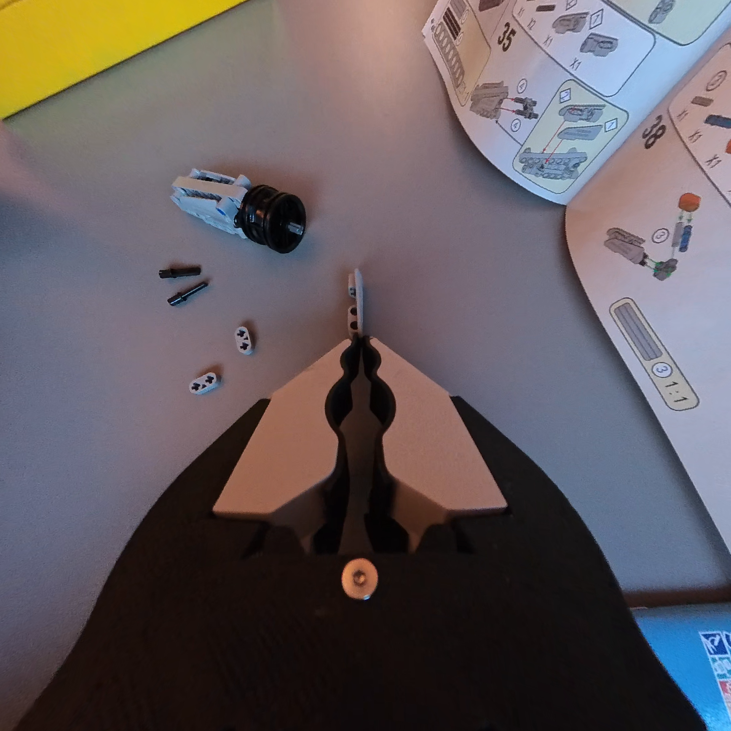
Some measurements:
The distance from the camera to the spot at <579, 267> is 14.3 cm.
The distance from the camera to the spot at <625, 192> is 12.5 cm.
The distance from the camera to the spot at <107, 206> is 21.6 cm.
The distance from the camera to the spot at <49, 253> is 21.0 cm.
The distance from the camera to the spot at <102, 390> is 17.1 cm.
